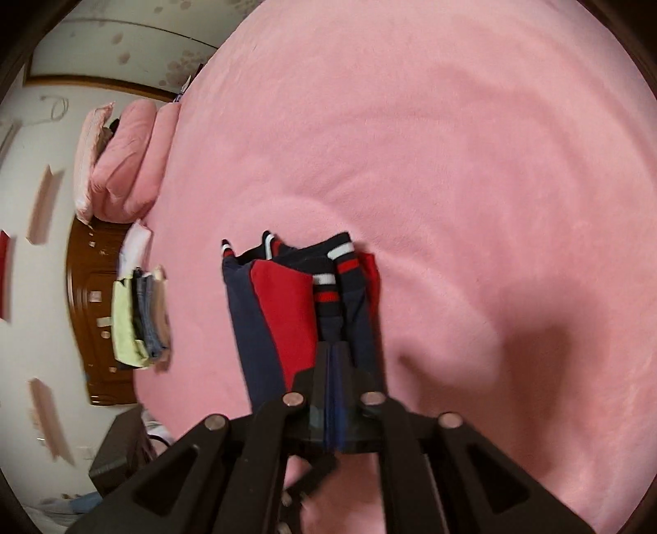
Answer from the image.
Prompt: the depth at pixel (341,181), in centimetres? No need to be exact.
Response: Roughly 22 centimetres

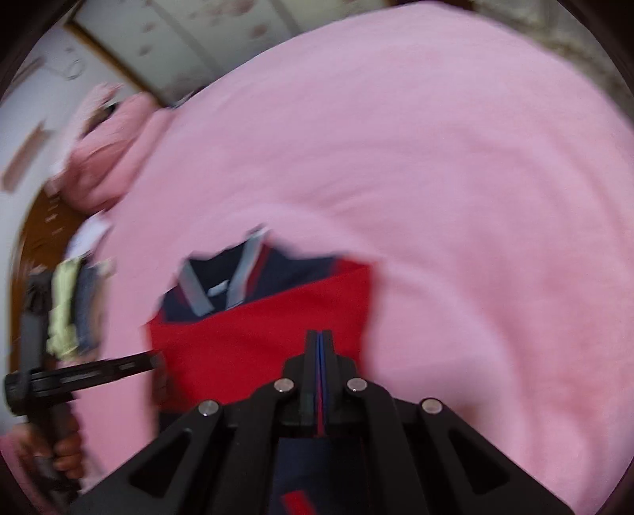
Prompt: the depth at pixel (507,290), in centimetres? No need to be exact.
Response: Roughly 14 centimetres

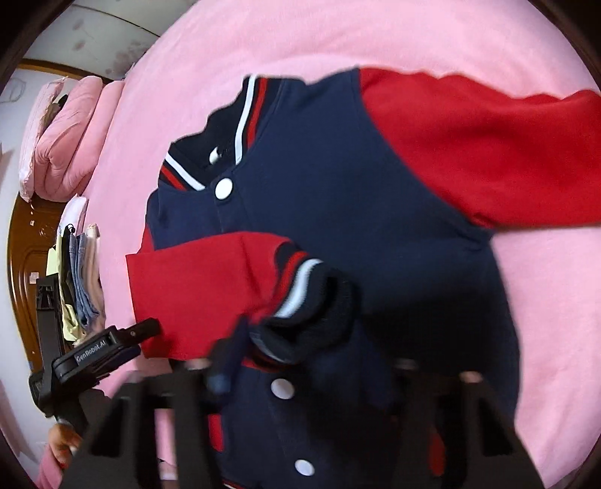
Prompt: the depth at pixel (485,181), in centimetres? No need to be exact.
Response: Roughly 8 centimetres

